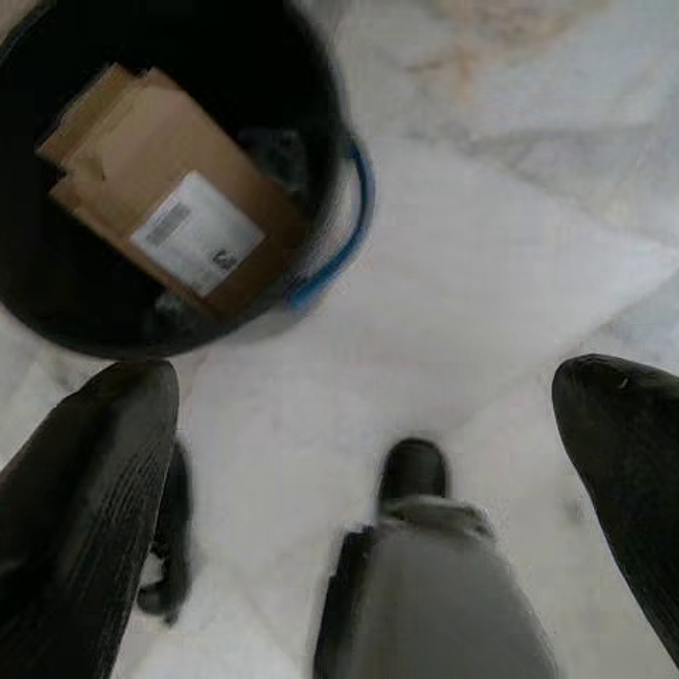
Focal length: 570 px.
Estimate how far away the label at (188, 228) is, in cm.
54.7
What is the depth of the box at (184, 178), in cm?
52.6
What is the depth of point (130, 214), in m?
0.517
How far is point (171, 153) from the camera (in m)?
0.498
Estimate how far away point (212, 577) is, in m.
0.642
